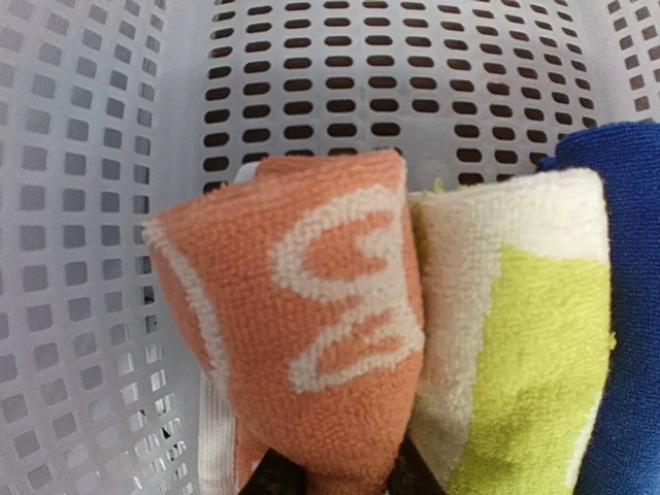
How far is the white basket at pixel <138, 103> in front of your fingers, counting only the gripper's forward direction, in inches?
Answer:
2.2 inches
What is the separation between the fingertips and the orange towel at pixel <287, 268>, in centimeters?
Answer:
6.3 centimeters
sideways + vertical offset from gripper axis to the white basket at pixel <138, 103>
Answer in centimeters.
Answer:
Left 7.5 centimeters, up 9.5 centimeters
